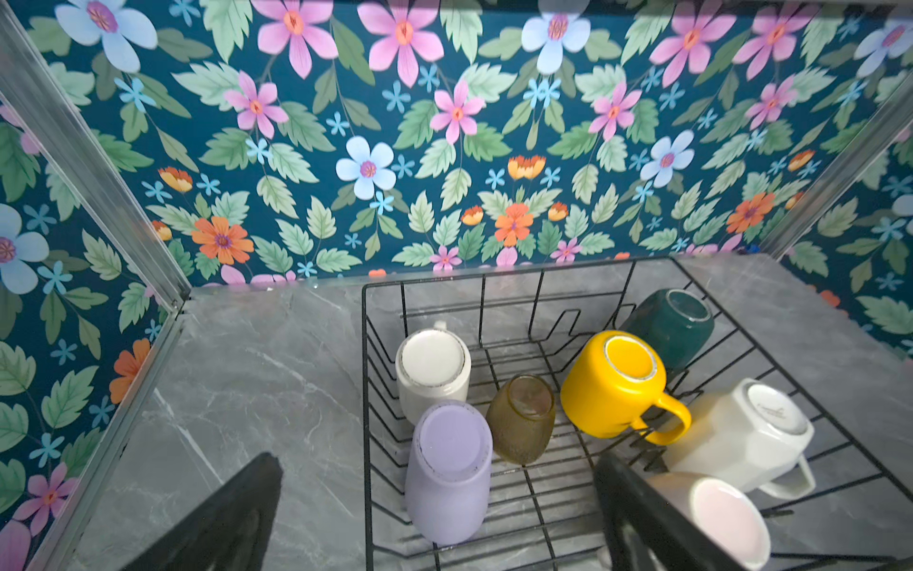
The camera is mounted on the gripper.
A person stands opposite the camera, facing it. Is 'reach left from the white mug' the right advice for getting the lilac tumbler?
No
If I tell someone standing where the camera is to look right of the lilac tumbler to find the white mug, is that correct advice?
Yes
